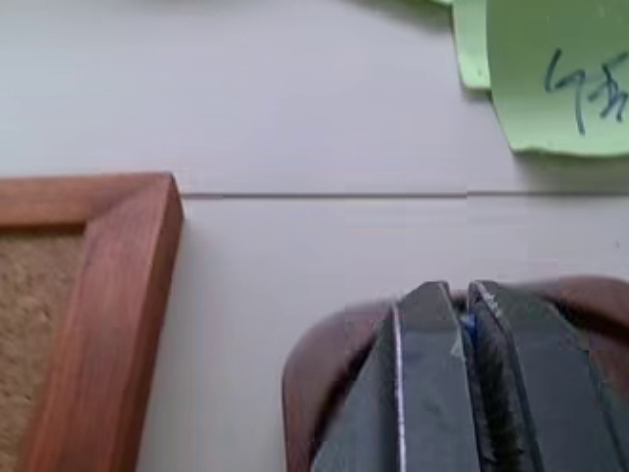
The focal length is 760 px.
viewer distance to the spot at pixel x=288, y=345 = 173 mm.
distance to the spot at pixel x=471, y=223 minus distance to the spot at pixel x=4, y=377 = 43 mm.
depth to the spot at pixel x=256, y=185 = 213 mm.
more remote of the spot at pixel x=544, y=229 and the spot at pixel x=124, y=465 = The spot at pixel x=544, y=229.
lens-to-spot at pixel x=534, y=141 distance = 218 mm.
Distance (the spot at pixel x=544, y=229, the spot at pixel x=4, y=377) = 136 mm.
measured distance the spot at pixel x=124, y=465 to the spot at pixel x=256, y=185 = 92 mm.
